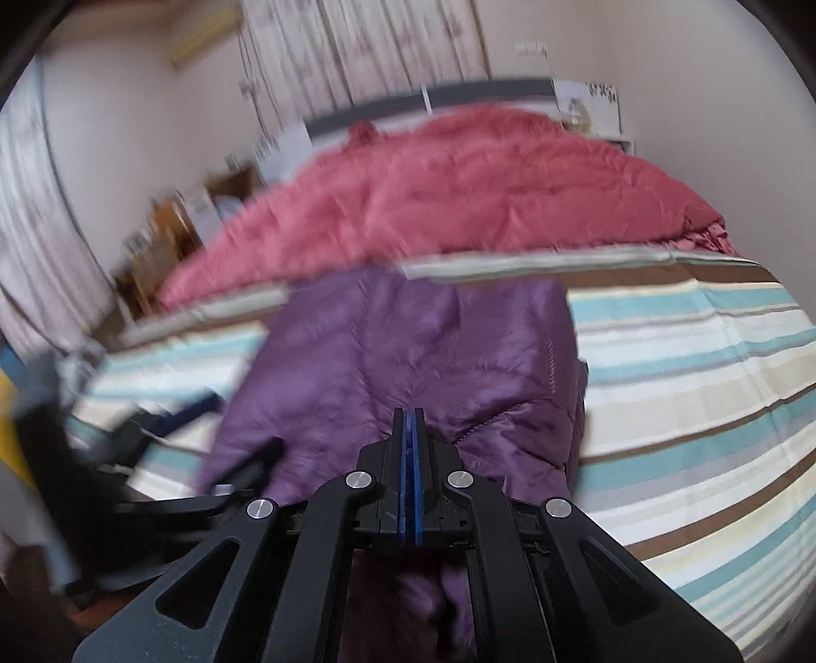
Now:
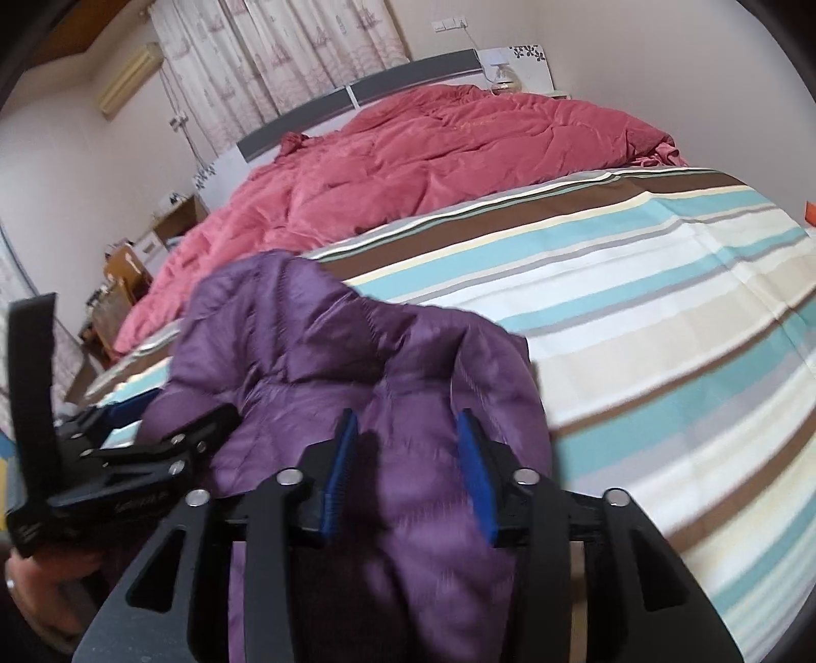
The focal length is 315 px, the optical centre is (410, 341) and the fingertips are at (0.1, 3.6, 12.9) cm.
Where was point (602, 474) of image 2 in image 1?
[618, 491]
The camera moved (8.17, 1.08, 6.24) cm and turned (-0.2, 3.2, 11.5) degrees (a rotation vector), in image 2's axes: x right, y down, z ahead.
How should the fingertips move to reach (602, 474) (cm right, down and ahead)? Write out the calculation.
Match in image 1: (618, 491)
Lens distortion: too large to triangulate
Depth by eye ≈ 12.5 cm
Right of the camera ≈ 9.5 cm
Down from the camera ≈ 6.6 cm
Offset = (right, down, depth) - fingertips = (9.5, 6.6, 12.5) - (0.1, 3.6, 12.9) = (9.4, 3.0, -0.4) cm
Would closing now pinch that exact spot? no
